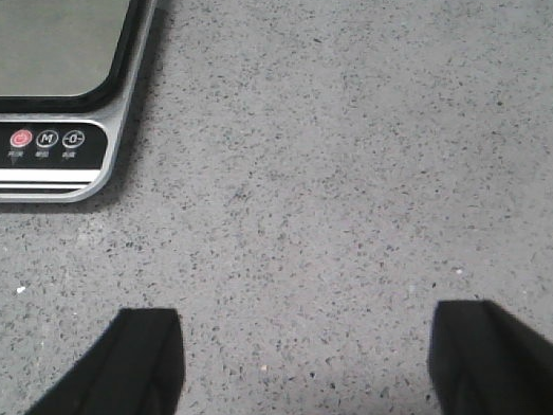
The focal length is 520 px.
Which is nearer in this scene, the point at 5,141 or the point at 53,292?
the point at 53,292

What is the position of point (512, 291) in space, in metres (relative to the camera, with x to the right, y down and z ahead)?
(0.116, 0.041, 0.254)

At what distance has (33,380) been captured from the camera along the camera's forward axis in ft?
0.81

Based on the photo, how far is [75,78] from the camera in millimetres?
298

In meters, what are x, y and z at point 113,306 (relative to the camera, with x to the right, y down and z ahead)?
(-0.080, 0.049, 0.263)

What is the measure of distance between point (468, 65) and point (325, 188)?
136mm

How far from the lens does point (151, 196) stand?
0.30 meters

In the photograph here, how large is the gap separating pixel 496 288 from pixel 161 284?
0.17m

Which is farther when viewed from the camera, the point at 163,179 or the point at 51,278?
the point at 163,179

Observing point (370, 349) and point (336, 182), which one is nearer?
point (370, 349)

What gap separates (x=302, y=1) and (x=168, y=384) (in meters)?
0.34

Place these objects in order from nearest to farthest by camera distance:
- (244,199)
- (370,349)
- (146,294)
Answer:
(370,349), (146,294), (244,199)

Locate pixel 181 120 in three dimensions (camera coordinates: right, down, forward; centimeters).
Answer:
(-5.9, -5.4, 32.5)

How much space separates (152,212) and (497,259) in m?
0.18

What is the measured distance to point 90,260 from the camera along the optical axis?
0.908 feet

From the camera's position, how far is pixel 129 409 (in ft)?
0.26

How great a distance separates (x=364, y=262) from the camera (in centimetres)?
26.8

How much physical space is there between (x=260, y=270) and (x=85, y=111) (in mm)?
137

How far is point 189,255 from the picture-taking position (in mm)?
275

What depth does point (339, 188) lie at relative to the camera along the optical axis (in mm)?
292

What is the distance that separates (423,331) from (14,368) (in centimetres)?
19.2

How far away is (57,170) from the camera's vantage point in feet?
0.93

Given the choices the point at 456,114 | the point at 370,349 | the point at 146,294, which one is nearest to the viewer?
the point at 370,349
